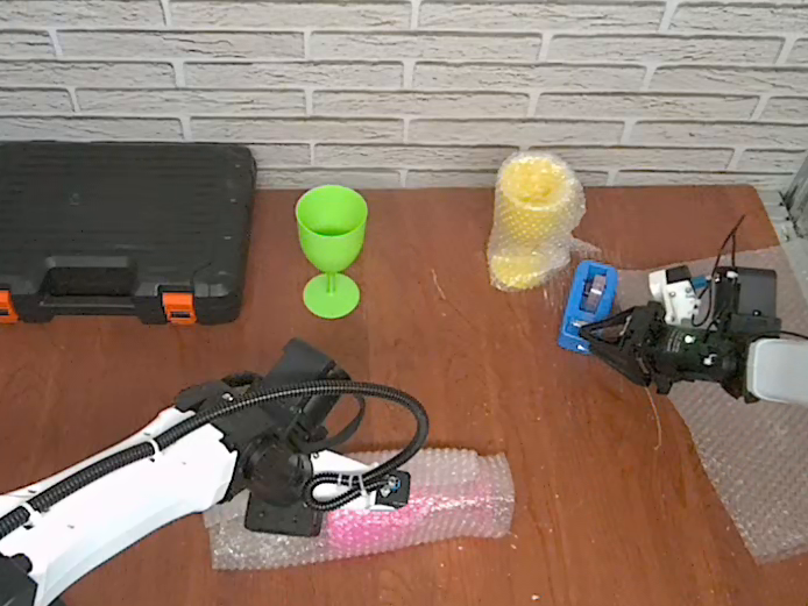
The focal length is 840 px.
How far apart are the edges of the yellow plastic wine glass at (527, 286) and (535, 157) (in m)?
0.174
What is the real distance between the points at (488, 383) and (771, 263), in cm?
44.7
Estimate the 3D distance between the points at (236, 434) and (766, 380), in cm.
48.1
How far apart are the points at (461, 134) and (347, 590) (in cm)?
63.8
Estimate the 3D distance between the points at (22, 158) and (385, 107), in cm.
51.0
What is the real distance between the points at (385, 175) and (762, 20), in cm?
52.9
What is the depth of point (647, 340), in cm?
93.0
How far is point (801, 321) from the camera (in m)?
1.089
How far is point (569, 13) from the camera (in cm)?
104.7
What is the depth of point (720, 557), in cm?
90.0
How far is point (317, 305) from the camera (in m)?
1.103
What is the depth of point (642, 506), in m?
0.931
